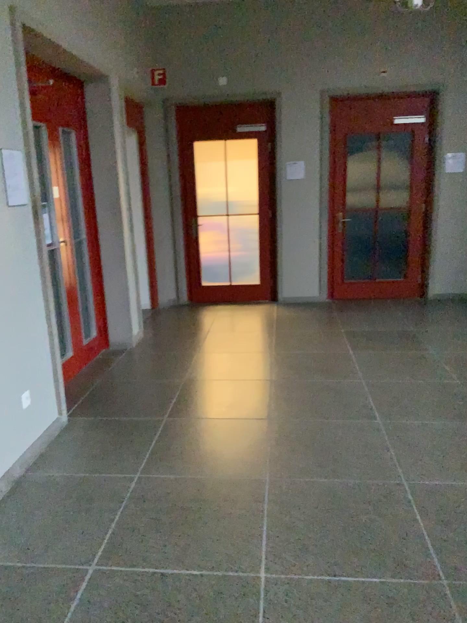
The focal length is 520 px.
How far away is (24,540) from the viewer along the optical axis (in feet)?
7.36

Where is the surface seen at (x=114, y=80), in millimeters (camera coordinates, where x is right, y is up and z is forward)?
(-1037, 1967, 4555)

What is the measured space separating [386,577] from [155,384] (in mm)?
2346

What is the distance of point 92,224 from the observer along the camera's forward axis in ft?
15.0

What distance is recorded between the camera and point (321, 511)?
2.40 m

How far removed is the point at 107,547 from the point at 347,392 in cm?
208

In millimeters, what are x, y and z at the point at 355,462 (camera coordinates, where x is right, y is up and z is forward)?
(660, -849, 2795)

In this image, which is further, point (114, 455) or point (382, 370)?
point (382, 370)

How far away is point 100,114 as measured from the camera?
4.44m

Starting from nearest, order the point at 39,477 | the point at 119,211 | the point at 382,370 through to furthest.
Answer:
the point at 39,477, the point at 382,370, the point at 119,211

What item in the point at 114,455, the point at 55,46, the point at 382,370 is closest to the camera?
the point at 114,455

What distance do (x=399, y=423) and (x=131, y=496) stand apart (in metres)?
1.68

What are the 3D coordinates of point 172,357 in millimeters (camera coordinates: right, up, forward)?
(-525, -466, 4562)

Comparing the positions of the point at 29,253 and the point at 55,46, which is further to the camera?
the point at 55,46

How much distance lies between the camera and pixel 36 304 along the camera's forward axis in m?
3.03

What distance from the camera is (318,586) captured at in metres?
1.96

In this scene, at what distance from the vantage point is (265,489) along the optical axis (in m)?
2.58

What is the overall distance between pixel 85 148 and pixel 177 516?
319 cm

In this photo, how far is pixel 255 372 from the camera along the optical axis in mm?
4152

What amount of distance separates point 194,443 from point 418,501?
1.26 meters

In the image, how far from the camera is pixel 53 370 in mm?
3248

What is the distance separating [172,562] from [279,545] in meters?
0.45
